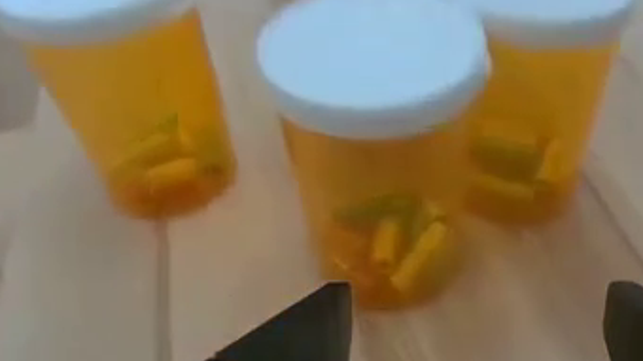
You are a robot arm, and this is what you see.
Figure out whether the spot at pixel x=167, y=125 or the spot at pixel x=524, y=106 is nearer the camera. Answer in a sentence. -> Weighing the spot at pixel x=524, y=106 against the spot at pixel x=167, y=125 for camera distance, the nearer is the spot at pixel x=524, y=106.
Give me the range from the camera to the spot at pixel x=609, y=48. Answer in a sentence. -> The camera is separated from the spot at pixel x=609, y=48 by 12.8 centimeters.
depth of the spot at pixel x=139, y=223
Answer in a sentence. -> The distance between the lens and the spot at pixel x=139, y=223 is 18.6 centimeters.
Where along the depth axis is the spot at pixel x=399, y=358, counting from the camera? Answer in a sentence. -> The camera is separated from the spot at pixel x=399, y=358 by 14.3 centimeters.
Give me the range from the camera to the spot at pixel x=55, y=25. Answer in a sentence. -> In camera coordinates, the spot at pixel x=55, y=25 has a depth of 14.0 centimeters.
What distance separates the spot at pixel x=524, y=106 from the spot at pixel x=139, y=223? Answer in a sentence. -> The straight-line distance between the spot at pixel x=524, y=106 and the spot at pixel x=139, y=223 is 11.3 centimeters.
